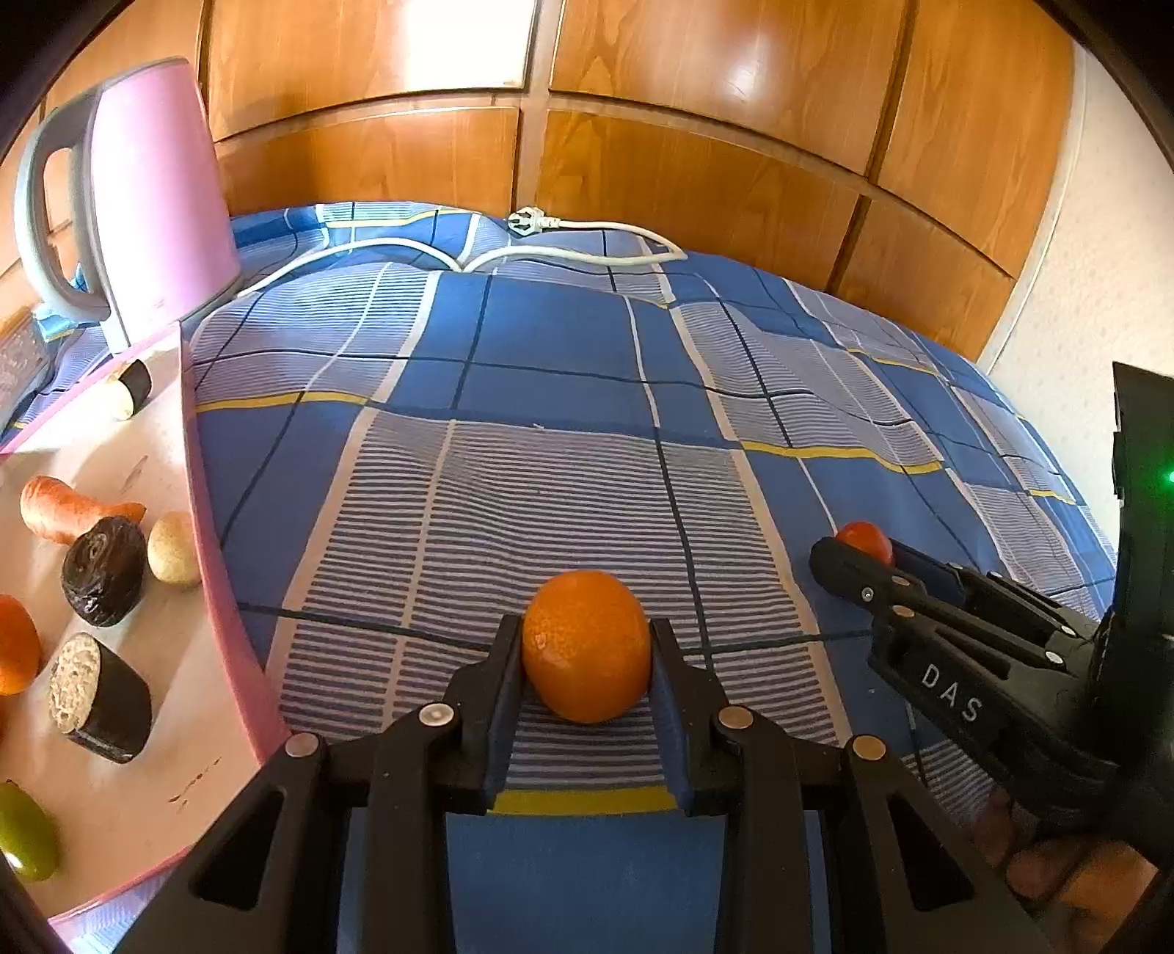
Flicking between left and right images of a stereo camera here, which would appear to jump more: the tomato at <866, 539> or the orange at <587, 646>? The orange.
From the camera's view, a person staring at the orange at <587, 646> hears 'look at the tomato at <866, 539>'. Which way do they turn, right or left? Right.
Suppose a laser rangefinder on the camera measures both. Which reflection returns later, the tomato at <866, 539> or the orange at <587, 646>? The tomato.
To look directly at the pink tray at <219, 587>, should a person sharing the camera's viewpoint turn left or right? Left.
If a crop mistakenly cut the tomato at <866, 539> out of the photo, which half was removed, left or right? Right.
